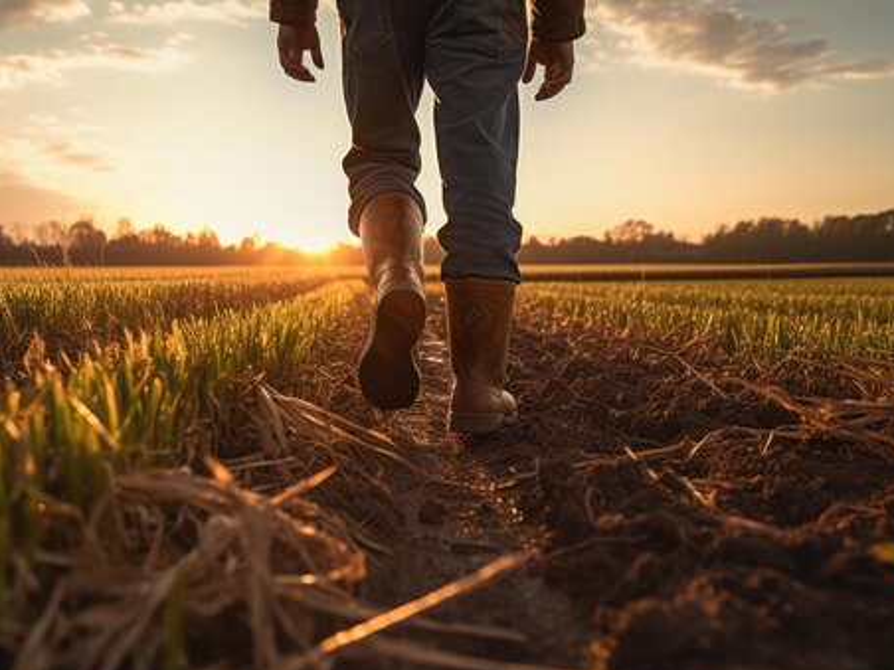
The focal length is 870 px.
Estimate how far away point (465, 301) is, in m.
1.66
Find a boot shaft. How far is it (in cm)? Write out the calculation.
Pixel: (479, 331)
Endpoints: (477, 388), (481, 279)
Apparent size = √((481 - 477)² + (388 - 279)²) = 109 px
Actual size ≈ 21.0 cm
Distance from the camera = focal length × actual size / apparent size = 870 × 21.0 / 109 = 167.6 cm
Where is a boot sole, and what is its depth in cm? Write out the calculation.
Pixel: (394, 350)
Endpoints: (384, 408), (404, 289)
Apparent size = √((404 - 384)² + (408 - 289)²) = 121 px
Actual size ≈ 22.1 cm
Distance from the camera = focal length × actual size / apparent size = 870 × 22.1 / 121 = 158.9 cm
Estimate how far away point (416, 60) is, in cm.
172.1
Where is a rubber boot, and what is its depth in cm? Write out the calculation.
Pixel: (392, 301)
Endpoints: (392, 408), (394, 194)
Apparent size = √((394 - 392)² + (408 - 194)²) = 214 px
Actual size ≈ 39.8 cm
Distance from the camera = focal length × actual size / apparent size = 870 × 39.8 / 214 = 161.8 cm
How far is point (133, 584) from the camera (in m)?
0.82
